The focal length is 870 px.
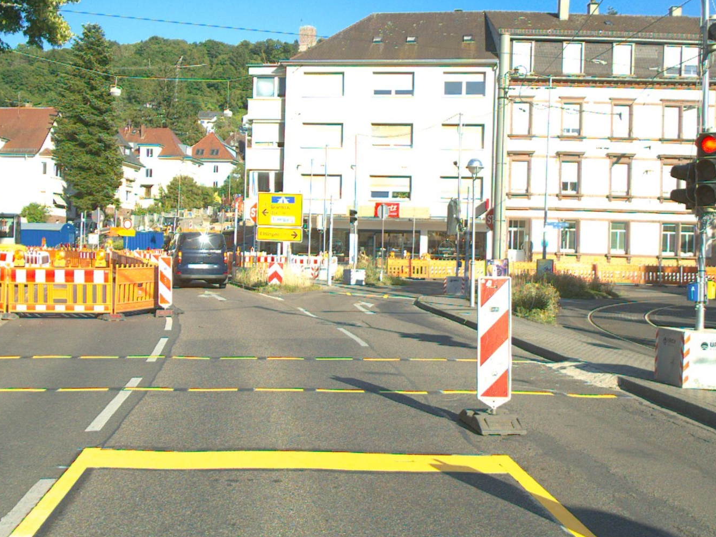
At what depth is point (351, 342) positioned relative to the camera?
14.2 m

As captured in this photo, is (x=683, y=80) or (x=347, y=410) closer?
(x=347, y=410)

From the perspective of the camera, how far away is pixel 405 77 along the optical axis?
52.2 m

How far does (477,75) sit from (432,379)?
4371cm

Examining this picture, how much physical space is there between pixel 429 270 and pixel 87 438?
3953 centimetres

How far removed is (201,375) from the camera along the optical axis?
33.9 ft

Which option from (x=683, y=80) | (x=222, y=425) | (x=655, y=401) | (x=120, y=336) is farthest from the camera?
(x=683, y=80)

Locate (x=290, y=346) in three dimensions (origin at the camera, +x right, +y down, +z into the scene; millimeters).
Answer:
(-1054, 1153, 13459)

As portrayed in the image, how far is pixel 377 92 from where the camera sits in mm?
56623

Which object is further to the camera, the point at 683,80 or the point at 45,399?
the point at 683,80

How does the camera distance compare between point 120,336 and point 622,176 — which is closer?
point 120,336

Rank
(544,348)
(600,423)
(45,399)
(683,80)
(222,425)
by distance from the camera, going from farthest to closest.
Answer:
(683,80) → (544,348) → (45,399) → (600,423) → (222,425)

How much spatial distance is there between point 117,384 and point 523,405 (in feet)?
14.3

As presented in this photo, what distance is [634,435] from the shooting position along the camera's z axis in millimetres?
7448

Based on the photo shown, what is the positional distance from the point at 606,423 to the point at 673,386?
6.81 ft

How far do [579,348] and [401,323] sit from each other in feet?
17.3

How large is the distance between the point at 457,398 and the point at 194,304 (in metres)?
14.9

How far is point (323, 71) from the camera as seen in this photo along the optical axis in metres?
52.6

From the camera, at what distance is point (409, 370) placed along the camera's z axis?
36.1 feet

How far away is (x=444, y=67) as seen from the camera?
51.7 metres

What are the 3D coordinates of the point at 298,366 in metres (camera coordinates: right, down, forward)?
(-0.76, 1.21, 11.22)

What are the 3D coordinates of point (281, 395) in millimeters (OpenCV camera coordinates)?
(-786, 1246, 8942)

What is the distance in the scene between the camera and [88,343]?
44.3 ft
